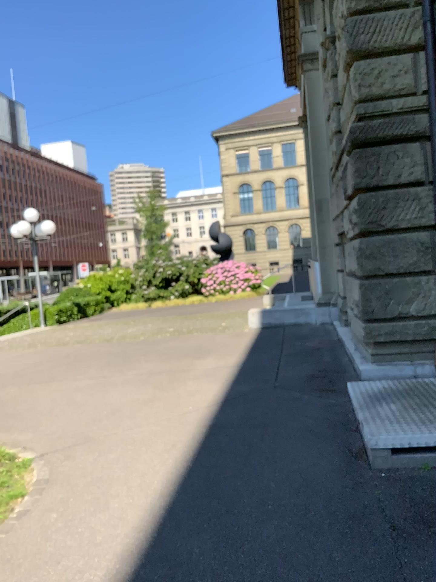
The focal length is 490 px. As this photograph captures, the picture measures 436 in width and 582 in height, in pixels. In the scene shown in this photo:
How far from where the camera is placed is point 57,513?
323cm

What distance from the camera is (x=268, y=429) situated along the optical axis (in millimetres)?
4336

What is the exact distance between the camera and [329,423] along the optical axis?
432cm

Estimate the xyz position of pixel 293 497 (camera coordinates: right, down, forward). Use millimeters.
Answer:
(487, 1365, 3137)

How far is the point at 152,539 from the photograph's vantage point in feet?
9.37

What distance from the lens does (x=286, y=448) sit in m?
3.91

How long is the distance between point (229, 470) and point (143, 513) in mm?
750

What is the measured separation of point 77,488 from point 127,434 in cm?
98

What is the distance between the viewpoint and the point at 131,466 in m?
3.87

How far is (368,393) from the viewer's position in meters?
4.27

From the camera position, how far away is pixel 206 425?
15.1ft

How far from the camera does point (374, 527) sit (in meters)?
2.73

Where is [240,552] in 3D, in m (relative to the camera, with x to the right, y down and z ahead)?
(0.13, 1.44, 2.64)

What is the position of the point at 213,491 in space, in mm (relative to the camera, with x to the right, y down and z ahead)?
(-24, 1408, 3342)
